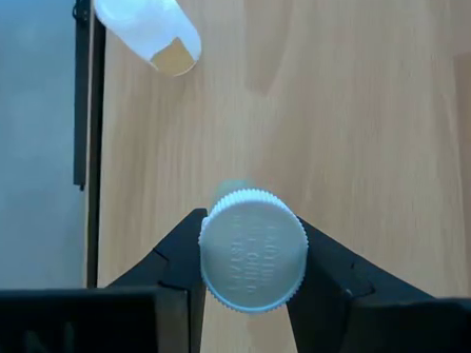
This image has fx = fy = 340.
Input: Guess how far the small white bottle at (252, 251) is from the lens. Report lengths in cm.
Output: Around 7.5 cm
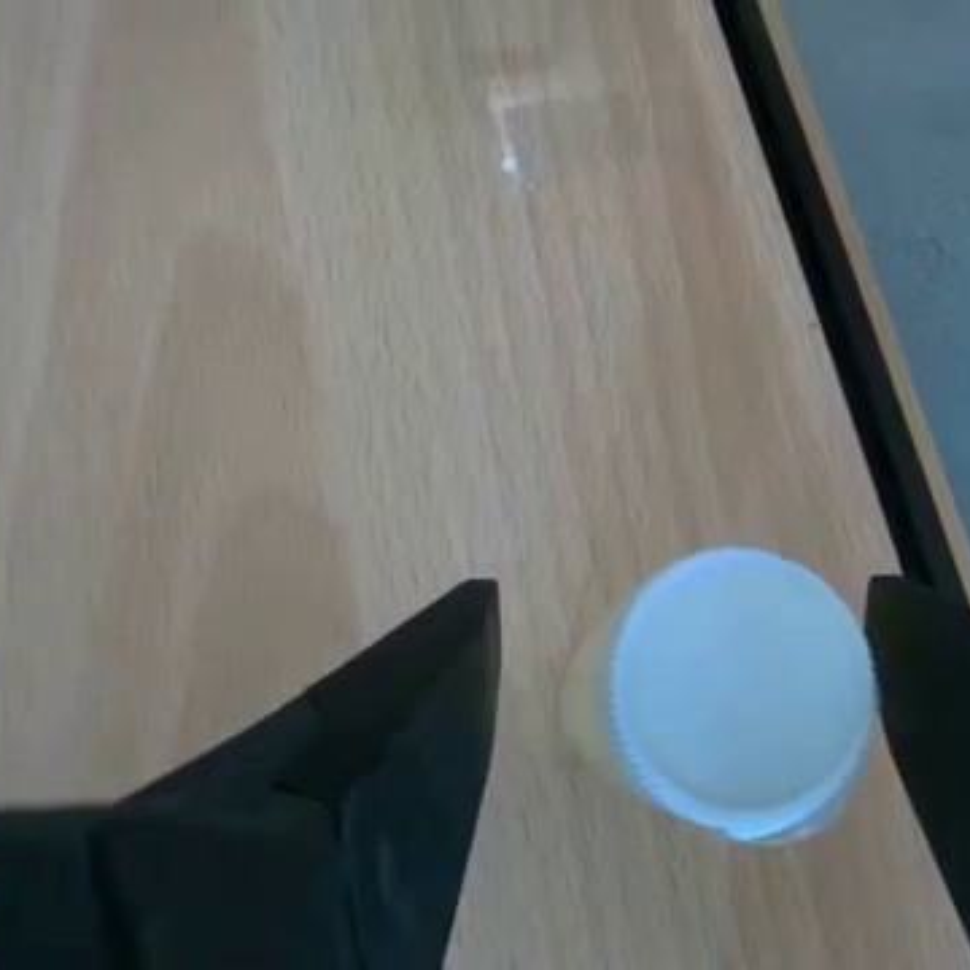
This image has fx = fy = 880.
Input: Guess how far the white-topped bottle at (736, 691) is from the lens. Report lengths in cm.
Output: Around 8.2 cm
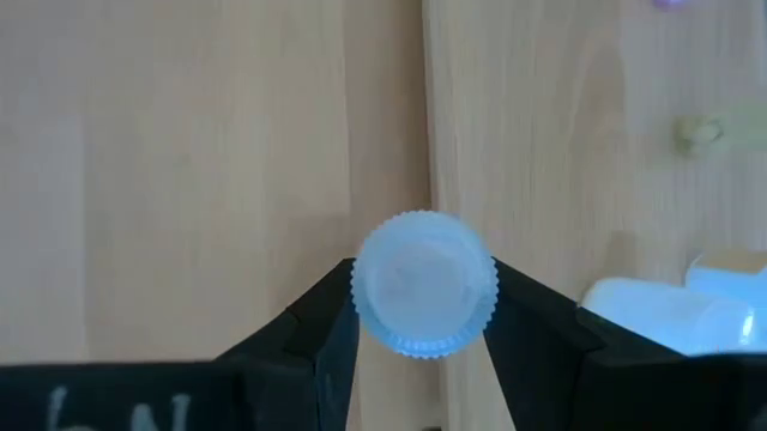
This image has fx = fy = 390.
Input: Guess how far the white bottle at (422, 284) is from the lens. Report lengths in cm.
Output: Around 8.4 cm
